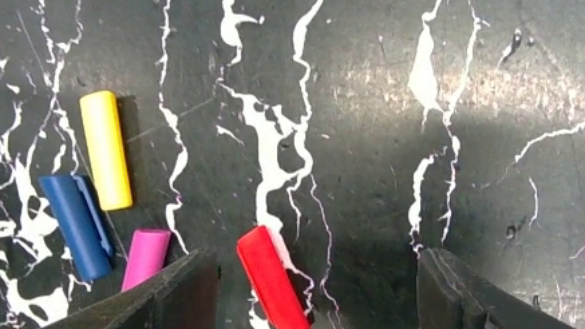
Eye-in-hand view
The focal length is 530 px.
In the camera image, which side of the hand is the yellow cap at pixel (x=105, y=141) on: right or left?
left
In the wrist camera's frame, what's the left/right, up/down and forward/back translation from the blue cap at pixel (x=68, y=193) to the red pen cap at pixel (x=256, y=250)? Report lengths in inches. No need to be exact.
right: 3 in, down: 1 in, back: 0 in
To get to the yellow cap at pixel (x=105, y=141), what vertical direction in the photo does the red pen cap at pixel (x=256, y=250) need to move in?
up
